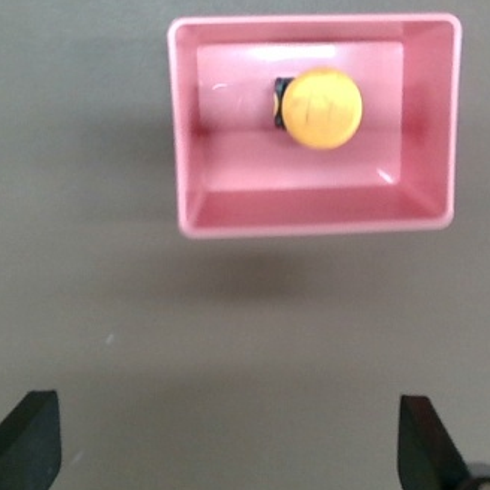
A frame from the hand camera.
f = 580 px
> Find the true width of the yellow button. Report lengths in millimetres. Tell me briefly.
My estimate is 39 millimeters.
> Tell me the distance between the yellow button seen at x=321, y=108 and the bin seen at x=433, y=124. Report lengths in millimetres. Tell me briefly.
Around 82 millimeters.
